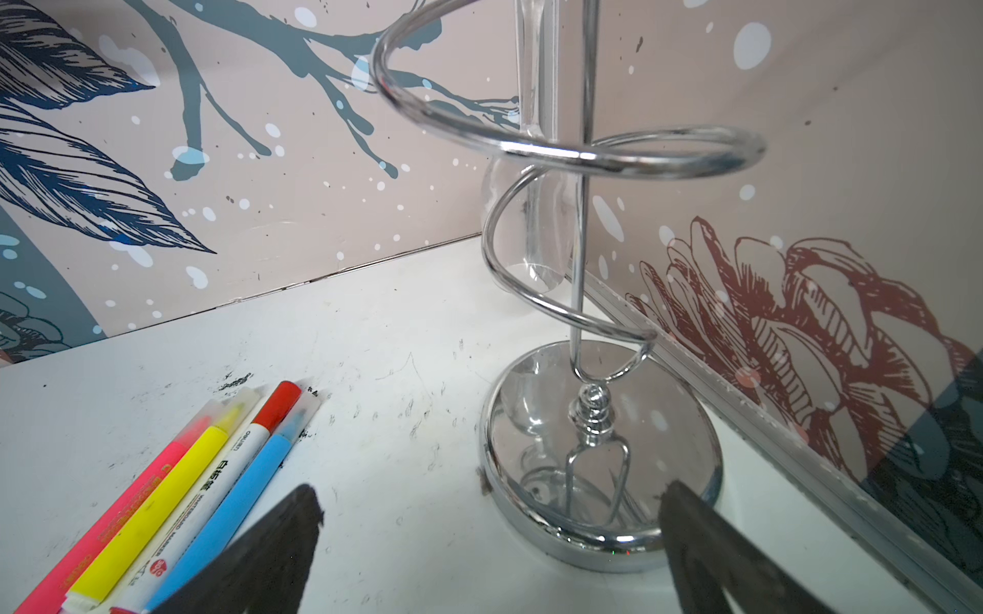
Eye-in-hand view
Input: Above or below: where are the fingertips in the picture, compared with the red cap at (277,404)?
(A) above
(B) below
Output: (B) below
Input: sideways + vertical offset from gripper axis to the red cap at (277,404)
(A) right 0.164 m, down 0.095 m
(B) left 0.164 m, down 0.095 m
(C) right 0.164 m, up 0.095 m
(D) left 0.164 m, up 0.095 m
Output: (B) left 0.164 m, down 0.095 m
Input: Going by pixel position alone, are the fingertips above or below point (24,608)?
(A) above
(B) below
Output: (A) above
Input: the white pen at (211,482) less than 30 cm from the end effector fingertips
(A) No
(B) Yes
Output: (B) Yes
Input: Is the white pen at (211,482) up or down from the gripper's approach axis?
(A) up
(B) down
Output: (B) down
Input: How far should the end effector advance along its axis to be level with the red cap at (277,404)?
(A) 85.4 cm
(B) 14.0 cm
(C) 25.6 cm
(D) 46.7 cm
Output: (B) 14.0 cm
